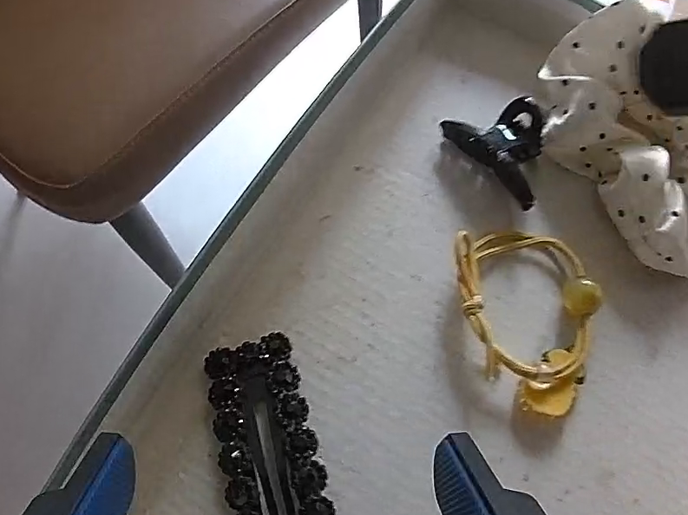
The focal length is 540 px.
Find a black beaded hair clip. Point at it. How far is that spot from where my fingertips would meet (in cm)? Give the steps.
Where the fingertips would meet: at (282, 441), depth ≈ 13.1 cm
Black beaded hair clip: at (270, 462), depth ≈ 15.1 cm
Ahead = object depth - fingertip depth = 15.1 - 13.1 = 2.0 cm
Right of the fingertips ≈ -0.4 cm
Down from the fingertips ≈ 1.2 cm
Total distance = sqrt(ahead^2 + right^2 + down^2) = sqrt(2.0^2 + (-0.4)^2 + 1.2^2) = 2.4 cm
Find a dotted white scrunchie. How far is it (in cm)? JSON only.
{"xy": [665, 172], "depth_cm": 14.5}
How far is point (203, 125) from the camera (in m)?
0.39
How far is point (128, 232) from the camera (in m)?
0.48
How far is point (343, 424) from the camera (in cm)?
15.8
